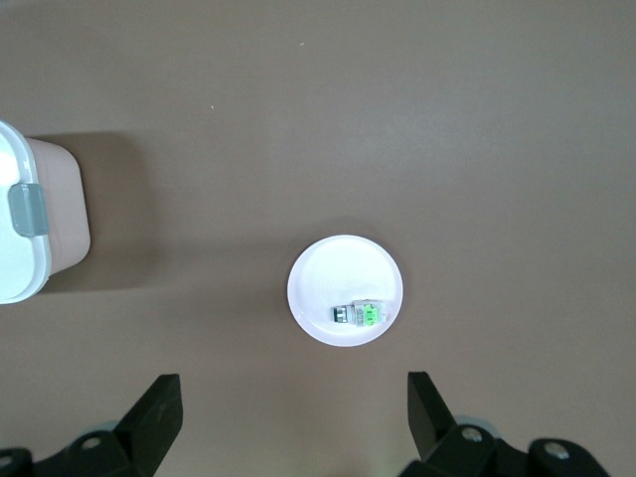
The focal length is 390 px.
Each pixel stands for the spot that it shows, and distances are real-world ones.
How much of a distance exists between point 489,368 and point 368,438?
243 millimetres

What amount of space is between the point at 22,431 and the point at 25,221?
0.47 metres

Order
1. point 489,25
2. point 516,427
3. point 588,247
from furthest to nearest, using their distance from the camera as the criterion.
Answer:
point 516,427 > point 588,247 > point 489,25

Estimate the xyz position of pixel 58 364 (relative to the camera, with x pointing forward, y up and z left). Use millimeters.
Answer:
(670, -218, 461)

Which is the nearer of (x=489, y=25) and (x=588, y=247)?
(x=489, y=25)

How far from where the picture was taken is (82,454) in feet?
0.32

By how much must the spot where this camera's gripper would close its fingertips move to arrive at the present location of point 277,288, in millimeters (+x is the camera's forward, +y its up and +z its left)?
(472, -20, 59)

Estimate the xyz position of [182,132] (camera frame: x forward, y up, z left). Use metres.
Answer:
(0.602, 0.169, 0.217)

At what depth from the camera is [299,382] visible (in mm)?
660

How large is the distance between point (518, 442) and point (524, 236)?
36.4cm

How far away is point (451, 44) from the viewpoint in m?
0.57

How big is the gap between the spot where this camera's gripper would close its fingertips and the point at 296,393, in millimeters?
540

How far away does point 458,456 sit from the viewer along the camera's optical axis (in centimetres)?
9.5

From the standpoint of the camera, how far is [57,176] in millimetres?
536

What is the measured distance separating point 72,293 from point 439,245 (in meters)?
0.62

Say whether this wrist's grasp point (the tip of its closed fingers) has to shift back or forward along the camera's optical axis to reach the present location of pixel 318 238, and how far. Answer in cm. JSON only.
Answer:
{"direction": "forward", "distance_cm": 45.7}

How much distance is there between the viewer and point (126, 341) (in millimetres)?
659

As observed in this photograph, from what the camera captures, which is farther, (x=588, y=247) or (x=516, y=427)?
(x=516, y=427)

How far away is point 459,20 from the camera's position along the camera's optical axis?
0.56 meters

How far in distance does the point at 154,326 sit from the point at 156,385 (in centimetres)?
57.0

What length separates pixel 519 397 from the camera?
2.135 feet

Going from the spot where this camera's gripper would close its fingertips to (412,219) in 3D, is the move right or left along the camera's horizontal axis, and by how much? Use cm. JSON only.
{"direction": "right", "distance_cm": 15.8}

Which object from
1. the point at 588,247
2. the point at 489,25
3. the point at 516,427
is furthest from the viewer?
the point at 516,427

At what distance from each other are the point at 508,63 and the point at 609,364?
0.52 m

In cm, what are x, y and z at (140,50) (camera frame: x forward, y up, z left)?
(58.5, 29.2, 27.6)

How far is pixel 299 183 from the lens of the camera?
60.8cm
